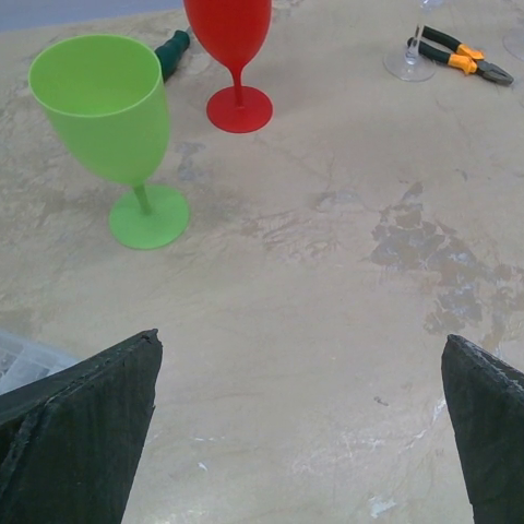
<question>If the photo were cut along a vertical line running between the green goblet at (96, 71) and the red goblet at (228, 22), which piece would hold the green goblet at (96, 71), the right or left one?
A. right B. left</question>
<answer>B</answer>
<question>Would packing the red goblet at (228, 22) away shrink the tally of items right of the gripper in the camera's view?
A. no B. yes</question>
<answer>A</answer>
